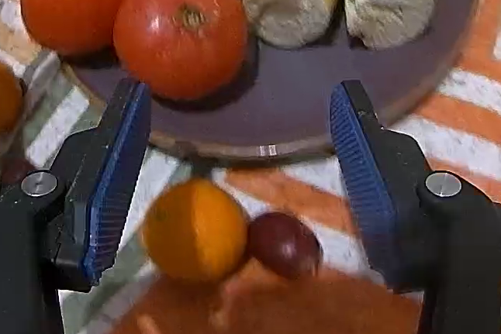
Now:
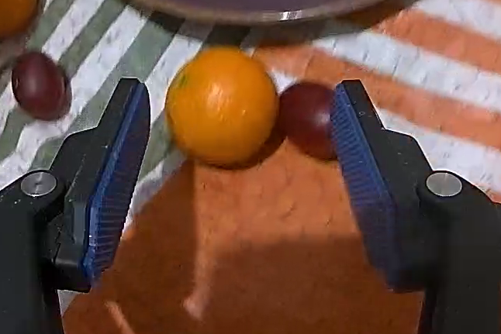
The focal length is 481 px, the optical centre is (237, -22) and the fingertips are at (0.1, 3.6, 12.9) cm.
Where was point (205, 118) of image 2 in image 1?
[176, 246]
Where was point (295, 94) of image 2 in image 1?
[262, 224]
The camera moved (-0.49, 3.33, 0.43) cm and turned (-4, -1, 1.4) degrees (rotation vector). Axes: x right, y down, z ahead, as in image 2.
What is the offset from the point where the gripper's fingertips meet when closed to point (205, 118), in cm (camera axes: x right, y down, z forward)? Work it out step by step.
Same point in image 1: (176, 246)
Lens distortion: too large to triangulate
Depth ≈ 12.4 cm
Right of the camera ≈ -0.8 cm
Down from the camera ≈ 3.8 cm
From the fingertips = (right, down, depth) - fingertips = (-0.8, 3.8, 12.4) - (0.1, 3.6, 12.9) = (-0.9, 0.2, -0.5) cm
Would closing now pinch that exact spot? yes
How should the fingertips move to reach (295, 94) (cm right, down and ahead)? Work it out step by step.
Same point in image 1: (262, 224)
Lens distortion: too large to triangulate
Depth ≈ 13.8 cm
Right of the camera = (x - centre x) * depth / focal length = (295 - 237) * 13.8 / 481 = 1.7 cm
Down from the camera = (y - centre y) * depth / focal length = (94 - (-22)) * 13.8 / 481 = 3.3 cm
From the fingertips = (right, down, depth) - fingertips = (1.7, 3.3, 13.8) - (0.1, 3.6, 12.9) = (1.6, -0.3, 0.9) cm
Would closing now pinch that exact spot? maybe
